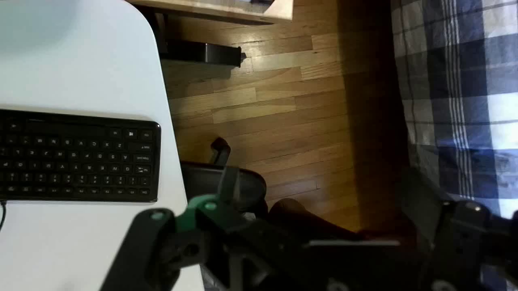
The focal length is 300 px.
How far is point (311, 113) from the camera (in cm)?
136.1
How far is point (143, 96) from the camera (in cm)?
50.6
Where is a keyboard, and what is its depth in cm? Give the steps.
Location: (76, 158)
Endpoints: (79, 200), (80, 116)
Size in pixels = √((80 − 79)² + (200 − 116)²) = 84 px
Physical size ≈ 13.7 cm
Depth = focal length × physical size / size in pixels = 300 × 13.7 / 84 = 48.9 cm
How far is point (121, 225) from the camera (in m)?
0.516
